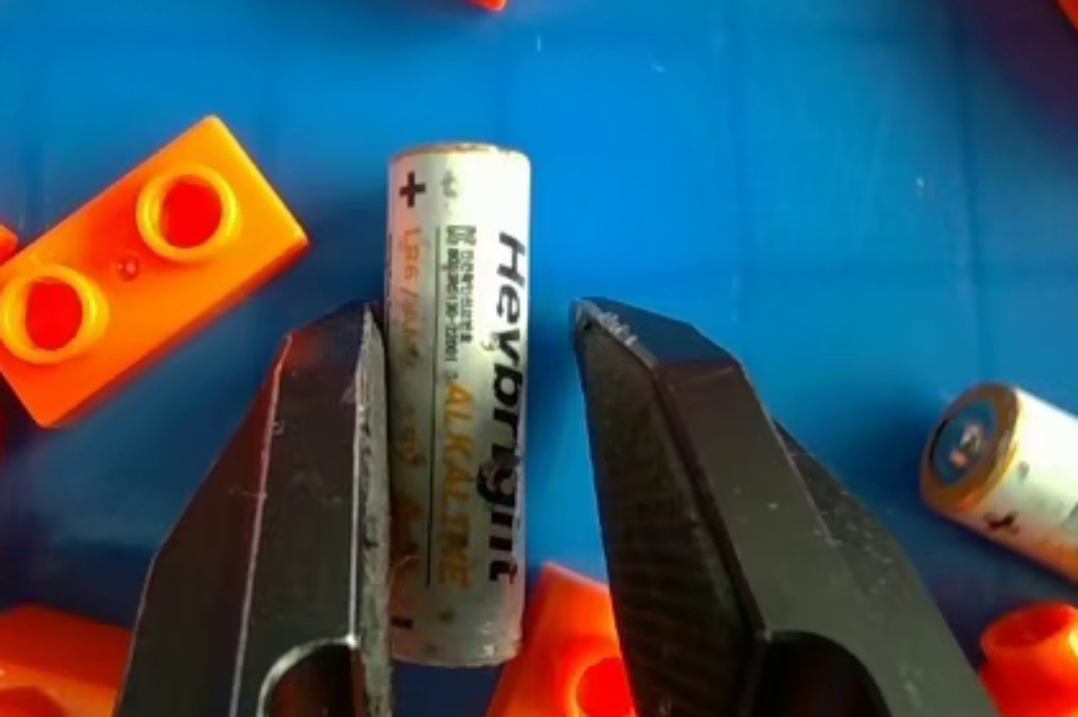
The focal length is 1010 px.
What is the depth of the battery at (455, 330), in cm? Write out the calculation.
Real size ~ 4.8 cm
Opposite edges: (450, 664), (459, 145)
Apparent size = sqrt((459 - 450)**2 + (664 - 145)**2) = 519 px
Depth = focal length * real size / apparent size = 1010 * 4.8 / 519 = 9.3 cm
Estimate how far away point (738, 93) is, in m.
0.115
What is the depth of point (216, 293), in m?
0.099
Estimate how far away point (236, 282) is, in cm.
10.0
